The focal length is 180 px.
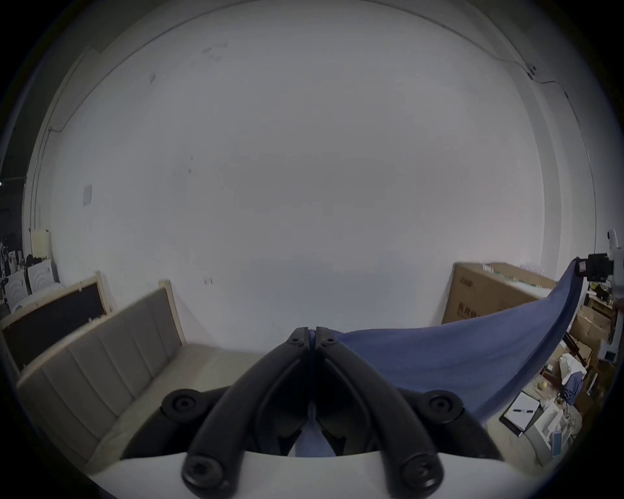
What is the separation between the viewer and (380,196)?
736 millimetres

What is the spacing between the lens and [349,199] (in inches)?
29.12

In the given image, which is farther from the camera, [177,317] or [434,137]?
[177,317]

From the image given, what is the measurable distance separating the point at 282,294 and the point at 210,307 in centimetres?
39.4

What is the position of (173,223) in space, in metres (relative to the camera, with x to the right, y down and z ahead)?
(-0.698, -0.137, 0.748)

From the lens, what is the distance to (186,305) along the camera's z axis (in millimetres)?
818

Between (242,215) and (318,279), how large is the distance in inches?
16.85

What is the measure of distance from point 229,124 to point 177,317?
41.44 inches

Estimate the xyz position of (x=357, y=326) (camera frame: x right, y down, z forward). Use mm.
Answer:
(222, 375, 837)

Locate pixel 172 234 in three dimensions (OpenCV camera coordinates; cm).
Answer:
(-71.0, -8.1, 75.8)

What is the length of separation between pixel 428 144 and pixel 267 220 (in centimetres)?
84.9

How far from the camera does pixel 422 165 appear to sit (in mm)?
708

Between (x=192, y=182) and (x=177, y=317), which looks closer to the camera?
(x=192, y=182)

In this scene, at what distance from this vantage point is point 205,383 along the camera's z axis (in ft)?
1.879

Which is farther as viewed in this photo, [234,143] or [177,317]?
[177,317]

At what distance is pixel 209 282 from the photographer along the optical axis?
0.797 m

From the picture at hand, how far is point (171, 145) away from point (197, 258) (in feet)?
2.070

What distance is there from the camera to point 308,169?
0.719m

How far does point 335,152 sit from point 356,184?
0.533ft

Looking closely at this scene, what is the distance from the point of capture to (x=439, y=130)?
67.0cm

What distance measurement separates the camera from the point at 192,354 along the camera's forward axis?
741mm
